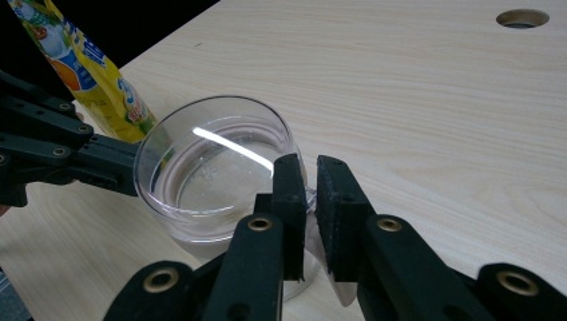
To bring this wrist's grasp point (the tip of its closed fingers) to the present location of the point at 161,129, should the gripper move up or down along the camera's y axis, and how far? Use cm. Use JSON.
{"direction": "up", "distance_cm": 2.4}

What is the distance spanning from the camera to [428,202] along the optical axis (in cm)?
21.5

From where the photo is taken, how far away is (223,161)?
0.524 ft

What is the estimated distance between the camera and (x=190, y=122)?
16.5 cm

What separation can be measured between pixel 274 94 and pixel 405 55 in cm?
16.3

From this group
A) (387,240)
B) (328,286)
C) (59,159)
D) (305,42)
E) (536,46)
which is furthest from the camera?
(305,42)

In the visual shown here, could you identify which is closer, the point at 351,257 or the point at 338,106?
the point at 351,257

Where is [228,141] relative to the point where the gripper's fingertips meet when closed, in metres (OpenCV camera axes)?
(-0.039, -0.017, 0.050)

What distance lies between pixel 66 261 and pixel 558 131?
427 mm

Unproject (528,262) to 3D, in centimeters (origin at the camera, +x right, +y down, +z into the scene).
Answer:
(14.8, 6.2, 17.4)

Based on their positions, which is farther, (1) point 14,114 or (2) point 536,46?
(2) point 536,46

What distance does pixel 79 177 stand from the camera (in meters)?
0.153

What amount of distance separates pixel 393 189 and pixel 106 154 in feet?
0.649

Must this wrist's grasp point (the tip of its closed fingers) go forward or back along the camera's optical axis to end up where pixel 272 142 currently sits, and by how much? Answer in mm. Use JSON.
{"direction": "forward", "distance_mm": 43}

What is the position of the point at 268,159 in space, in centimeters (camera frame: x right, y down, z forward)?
(-0.8, 0.0, 15.2)

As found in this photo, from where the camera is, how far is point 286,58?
40.3cm

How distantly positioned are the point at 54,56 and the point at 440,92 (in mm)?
336

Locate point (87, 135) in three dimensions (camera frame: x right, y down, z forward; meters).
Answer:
(-0.109, -0.014, 0.161)

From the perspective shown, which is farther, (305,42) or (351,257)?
(305,42)

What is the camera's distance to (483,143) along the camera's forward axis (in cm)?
23.8

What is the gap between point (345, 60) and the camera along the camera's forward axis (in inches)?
14.40

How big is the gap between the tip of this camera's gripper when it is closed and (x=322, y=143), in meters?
0.170

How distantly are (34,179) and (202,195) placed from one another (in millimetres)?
87

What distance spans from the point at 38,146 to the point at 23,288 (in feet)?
0.603

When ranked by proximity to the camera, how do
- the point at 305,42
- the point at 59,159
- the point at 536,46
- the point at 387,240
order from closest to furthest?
the point at 387,240 → the point at 59,159 → the point at 536,46 → the point at 305,42

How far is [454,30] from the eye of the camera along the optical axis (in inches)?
14.12

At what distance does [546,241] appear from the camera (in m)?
0.180
